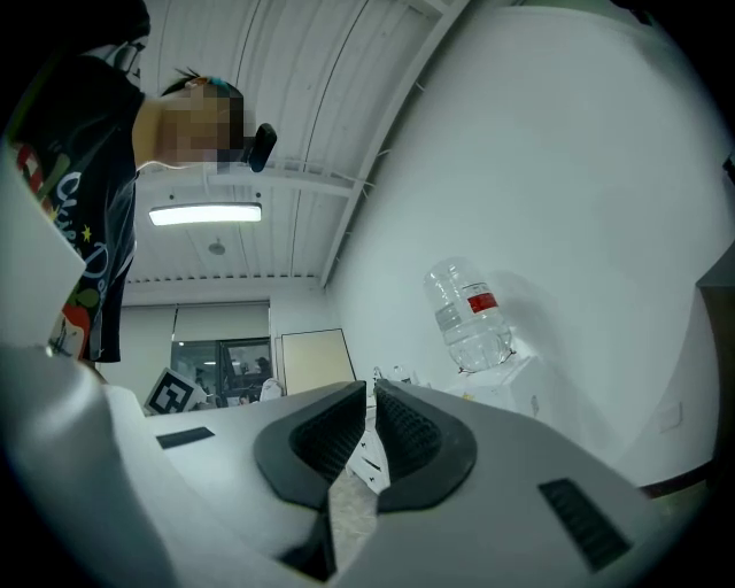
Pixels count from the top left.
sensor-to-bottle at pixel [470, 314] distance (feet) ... 1.8
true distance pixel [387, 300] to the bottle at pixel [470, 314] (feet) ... 3.3
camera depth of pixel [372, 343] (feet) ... 5.9
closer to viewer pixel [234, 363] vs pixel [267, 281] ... pixel [234, 363]
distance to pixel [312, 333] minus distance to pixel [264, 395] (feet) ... 2.6
